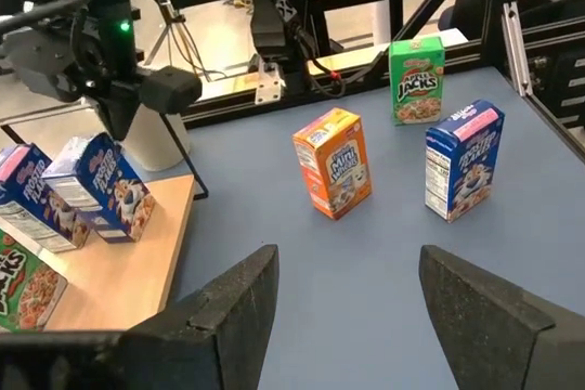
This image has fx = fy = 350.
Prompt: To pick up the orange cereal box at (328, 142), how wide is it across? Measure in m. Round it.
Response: 0.08m

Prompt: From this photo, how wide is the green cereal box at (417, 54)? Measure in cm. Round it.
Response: 7cm

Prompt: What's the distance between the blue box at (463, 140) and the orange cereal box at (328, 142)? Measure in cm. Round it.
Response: 14cm

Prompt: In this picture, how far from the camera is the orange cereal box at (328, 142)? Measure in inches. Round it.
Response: 15in

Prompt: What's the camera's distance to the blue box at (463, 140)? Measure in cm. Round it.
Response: 34cm

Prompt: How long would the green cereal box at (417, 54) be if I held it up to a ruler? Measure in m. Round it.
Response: 0.12m

